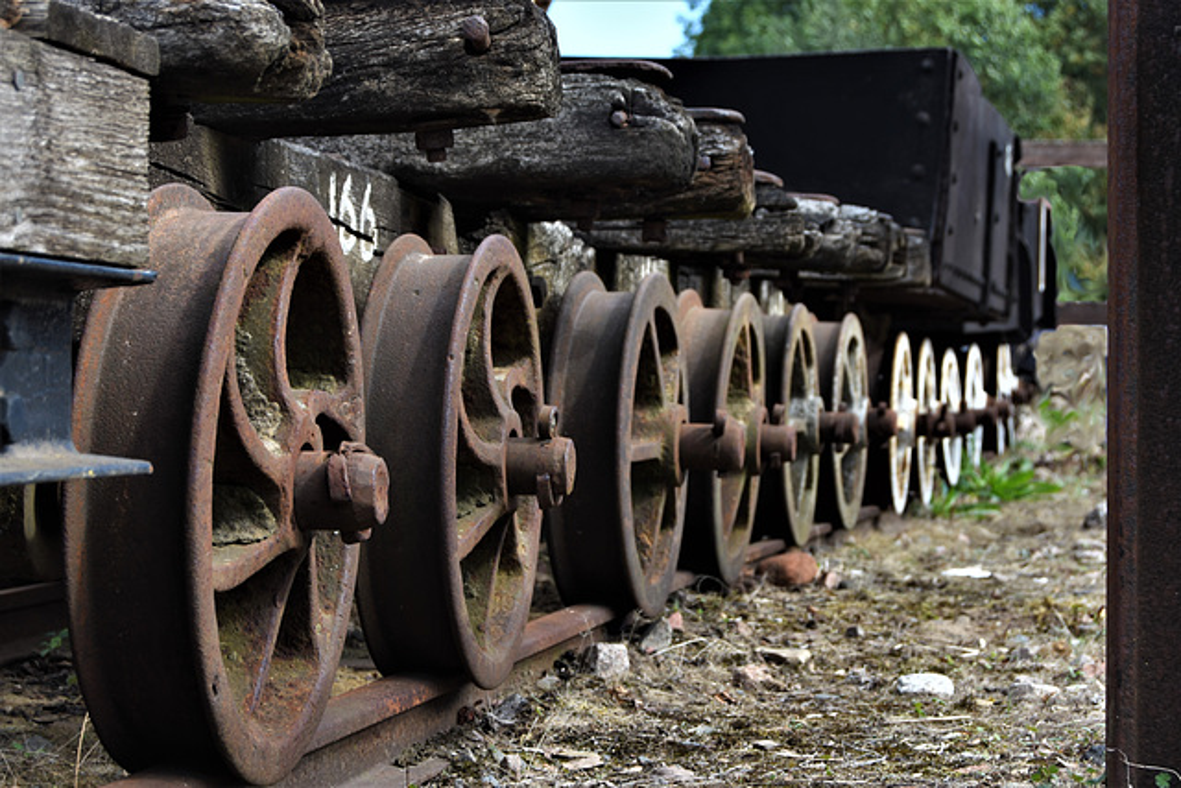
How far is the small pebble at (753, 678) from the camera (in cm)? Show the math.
Opposite edges: (732, 675), (780, 682)
Actual size ≈ 11.1 cm
Apparent size = sqrt((780 - 732)^2 + (682 - 675)^2) = 49 px
Focal length ≈ 1550 px
Distance = focal length * actual size / apparent size = 1550 * 11.1 / 49 = 351.1 cm
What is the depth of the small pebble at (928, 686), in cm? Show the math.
Opposite edges: (896, 681), (954, 687)
Actual size ≈ 13.3 cm
Apparent size = sqrt((954 - 896)^2 + (687 - 681)^2) = 58 px
Distance = focal length * actual size / apparent size = 1550 * 13.3 / 58 = 355.4 cm
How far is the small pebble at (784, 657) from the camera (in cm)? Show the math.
Opposite edges: (758, 654), (811, 656)
Actual size ≈ 13.4 cm
Apparent size = sqrt((811 - 758)^2 + (656 - 654)^2) = 53 px
Distance = focal length * actual size / apparent size = 1550 * 13.4 / 53 = 391.9 cm
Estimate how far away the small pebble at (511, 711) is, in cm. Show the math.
Opposite edges: (494, 724), (525, 696)
Actual size ≈ 8.5 cm
Apparent size = sqrt((525 - 494)^2 + (724 - 696)^2) = 42 px
Distance = focal length * actual size / apparent size = 1550 * 8.5 / 42 = 313.7 cm
